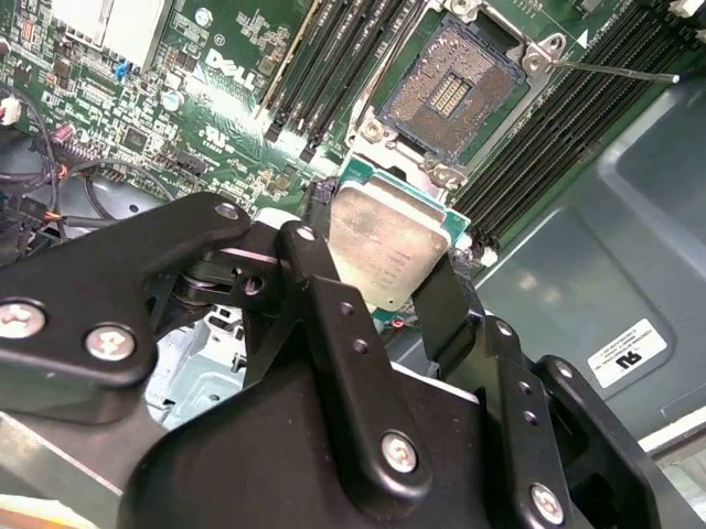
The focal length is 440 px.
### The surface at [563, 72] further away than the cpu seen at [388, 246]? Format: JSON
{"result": true}

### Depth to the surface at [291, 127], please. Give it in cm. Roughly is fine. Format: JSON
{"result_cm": 23}

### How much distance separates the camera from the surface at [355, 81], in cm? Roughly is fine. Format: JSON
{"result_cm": 22}

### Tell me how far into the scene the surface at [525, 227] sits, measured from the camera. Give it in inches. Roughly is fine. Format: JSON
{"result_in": 11}

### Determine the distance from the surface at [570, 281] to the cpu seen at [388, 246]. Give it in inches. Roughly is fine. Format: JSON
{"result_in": 5}

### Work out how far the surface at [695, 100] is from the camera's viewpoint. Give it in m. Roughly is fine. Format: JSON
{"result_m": 0.21}

